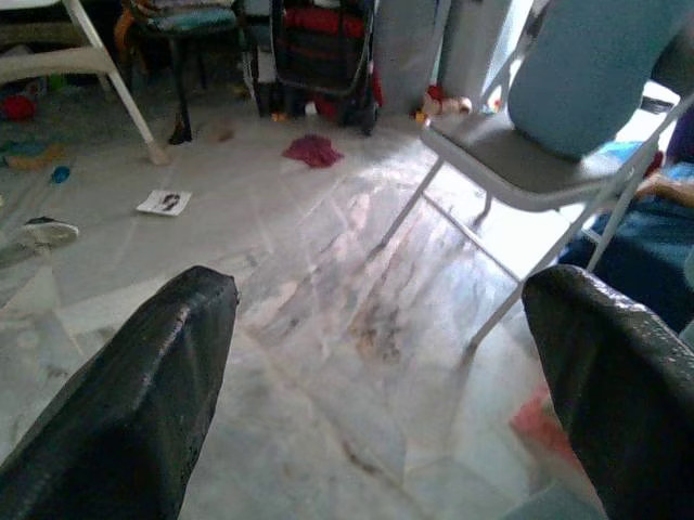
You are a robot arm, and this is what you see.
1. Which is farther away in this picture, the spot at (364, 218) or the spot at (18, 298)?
The spot at (364, 218)
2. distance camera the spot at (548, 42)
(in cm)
Around 94.4 cm
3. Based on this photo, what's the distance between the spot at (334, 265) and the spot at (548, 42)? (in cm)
Around 73.6 cm
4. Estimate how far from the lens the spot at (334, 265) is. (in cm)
Around 124.4 cm
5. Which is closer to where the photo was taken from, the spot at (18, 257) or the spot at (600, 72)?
The spot at (600, 72)
